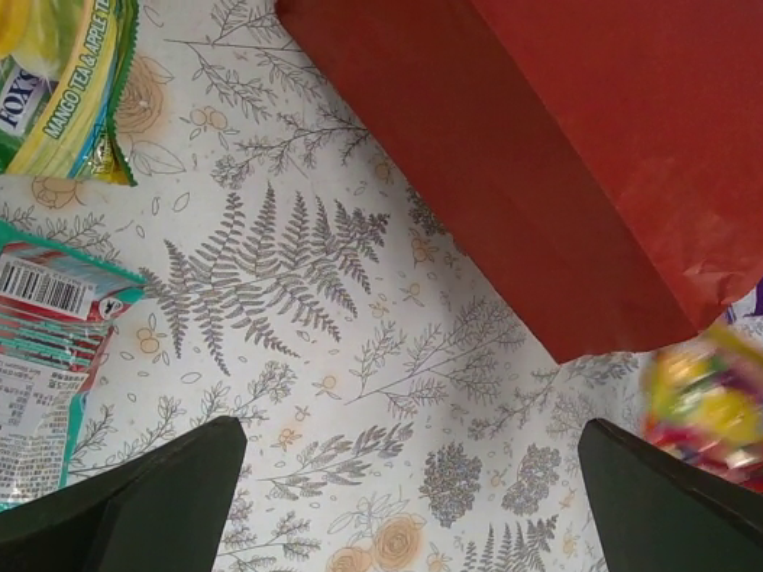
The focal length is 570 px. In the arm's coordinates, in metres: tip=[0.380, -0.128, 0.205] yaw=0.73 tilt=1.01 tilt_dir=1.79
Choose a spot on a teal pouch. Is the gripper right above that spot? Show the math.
Teal pouch: at (22, 377)
Going straight down, the gripper lands at: (191, 378)
Offset right in the image ≈ -0.076 m
Offset up in the image ≈ 0.006 m
Image right, in the arm's axes = (cos(yaw), sin(yaw)) = (cos(0.73), sin(0.73)) = (0.745, 0.667)
Image up, in the arm's axes = (-sin(yaw), cos(yaw)) = (-0.667, 0.745)
Move = offset right * image right + offset up * image up = -0.076 * (0.745, 0.667) + 0.006 * (-0.667, 0.745) = (-0.061, -0.046) m
New position = tip + move = (0.380, -0.128) + (-0.061, -0.046) = (0.319, -0.174) m
Distance to move = sqrt((-0.061)^2 + (-0.046)^2) = 0.076 m
Lined up (within 0.02 m)? 0.076 >= 0.02, so no
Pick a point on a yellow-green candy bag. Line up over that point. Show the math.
Yellow-green candy bag: at (44, 78)
Going straight down, the gripper lands at: (191, 378)
Offset right in the image ≈ -0.067 m
Offset up in the image ≈ 0.128 m
Image right, in the arm's axes = (cos(yaw), sin(yaw)) = (cos(0.73), sin(0.73)) = (0.745, 0.667)
Image up, in the arm's axes = (-sin(yaw), cos(yaw)) = (-0.667, 0.745)
Move = offset right * image right + offset up * image up = -0.067 * (0.745, 0.667) + 0.128 * (-0.667, 0.745) = (-0.135, 0.051) m
New position = tip + move = (0.380, -0.128) + (-0.135, 0.051) = (0.245, -0.077) m
Distance to move = sqrt((-0.135)^2 + 0.051^2) = 0.144 m
Lined up before moving (within 0.02 m)? 0.144 >= 0.02, so no
